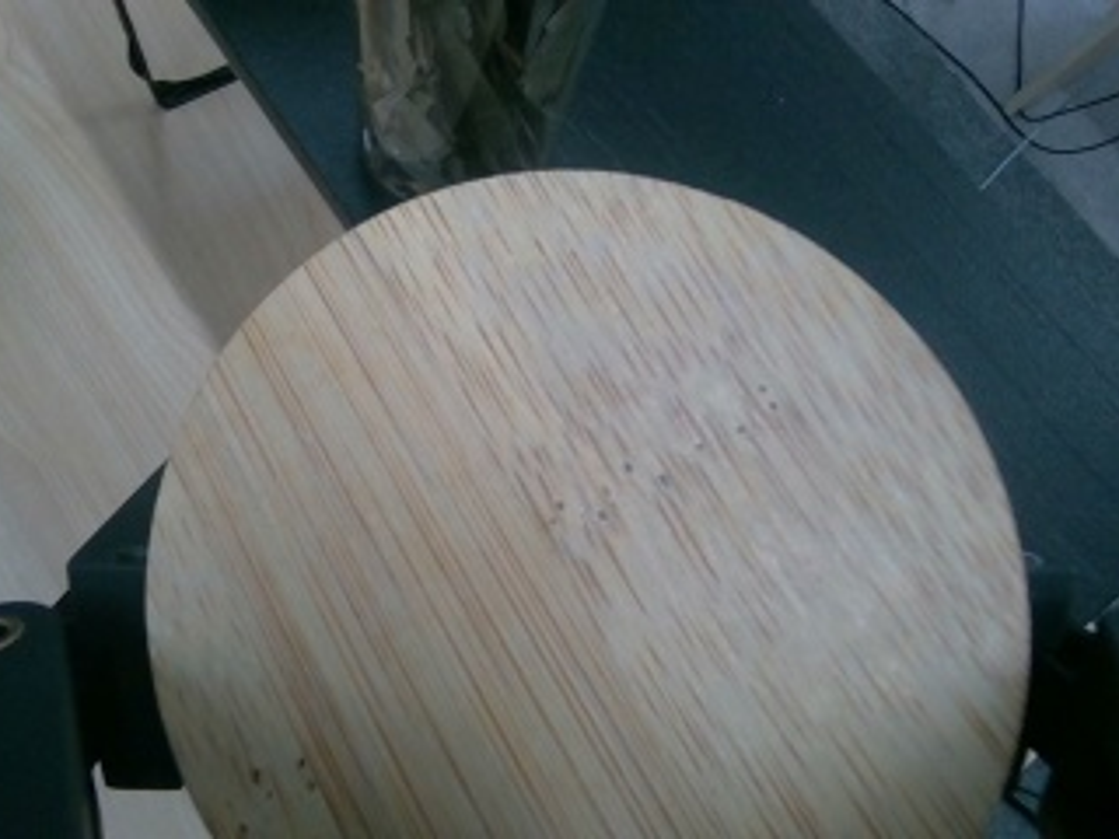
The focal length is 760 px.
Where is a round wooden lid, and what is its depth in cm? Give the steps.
Location: (585, 582)
Endpoints: (159, 505), (1005, 505)
Size in the image = 1005 - 159 = 846 px
Real size: about 7.8 cm
Distance = focal length * real size / size in the image = 760 * 7.8 / 846 = 7.0 cm
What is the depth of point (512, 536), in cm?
6.8
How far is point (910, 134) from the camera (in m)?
0.28
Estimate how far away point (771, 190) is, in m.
0.27
